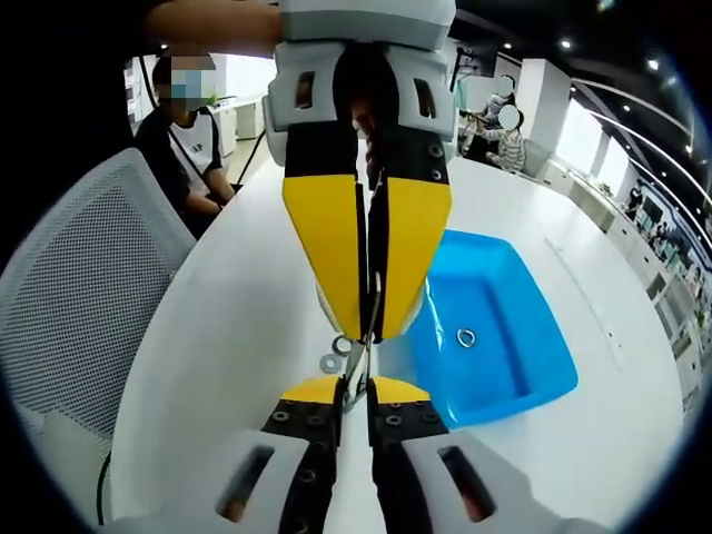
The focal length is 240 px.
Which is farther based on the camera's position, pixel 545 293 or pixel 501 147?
pixel 501 147

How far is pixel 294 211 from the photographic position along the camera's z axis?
0.06 meters

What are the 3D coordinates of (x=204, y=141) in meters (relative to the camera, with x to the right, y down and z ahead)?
(-0.545, -0.462, 0.609)

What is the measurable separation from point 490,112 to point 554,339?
8.267 feet

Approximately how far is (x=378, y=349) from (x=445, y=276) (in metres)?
0.11

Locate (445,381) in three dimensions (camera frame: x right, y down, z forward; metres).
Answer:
(0.048, 0.059, 0.111)

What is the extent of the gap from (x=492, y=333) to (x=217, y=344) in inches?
9.48

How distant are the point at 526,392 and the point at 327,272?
201 millimetres

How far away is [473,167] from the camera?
0.61m

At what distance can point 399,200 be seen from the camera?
0.209 feet

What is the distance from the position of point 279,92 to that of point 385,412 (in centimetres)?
12.5

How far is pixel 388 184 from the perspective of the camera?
6.4 cm

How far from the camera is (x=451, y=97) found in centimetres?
7.2

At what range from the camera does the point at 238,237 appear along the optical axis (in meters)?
0.26

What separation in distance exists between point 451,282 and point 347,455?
190 mm

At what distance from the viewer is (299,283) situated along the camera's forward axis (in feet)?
0.71

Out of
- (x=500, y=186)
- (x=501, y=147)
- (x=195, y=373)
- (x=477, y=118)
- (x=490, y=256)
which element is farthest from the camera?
(x=501, y=147)

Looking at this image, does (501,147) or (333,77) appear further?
(501,147)

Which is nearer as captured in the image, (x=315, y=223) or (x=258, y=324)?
(x=315, y=223)

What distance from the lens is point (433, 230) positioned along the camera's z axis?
0.06 meters

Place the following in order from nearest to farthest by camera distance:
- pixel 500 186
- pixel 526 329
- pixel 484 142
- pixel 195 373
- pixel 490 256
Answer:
pixel 195 373
pixel 526 329
pixel 490 256
pixel 500 186
pixel 484 142

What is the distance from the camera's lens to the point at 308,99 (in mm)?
67

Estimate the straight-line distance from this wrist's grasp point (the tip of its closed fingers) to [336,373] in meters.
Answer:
0.04

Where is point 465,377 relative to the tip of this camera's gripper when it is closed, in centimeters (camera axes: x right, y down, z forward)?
(8.1, 2.2, 3.3)

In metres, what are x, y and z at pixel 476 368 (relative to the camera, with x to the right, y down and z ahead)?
(0.098, 0.079, 0.164)

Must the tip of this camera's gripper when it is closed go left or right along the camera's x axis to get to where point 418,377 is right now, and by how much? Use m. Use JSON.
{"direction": "right", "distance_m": 0.040}

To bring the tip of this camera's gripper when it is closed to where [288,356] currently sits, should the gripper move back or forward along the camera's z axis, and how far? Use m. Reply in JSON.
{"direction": "forward", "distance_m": 0.037}
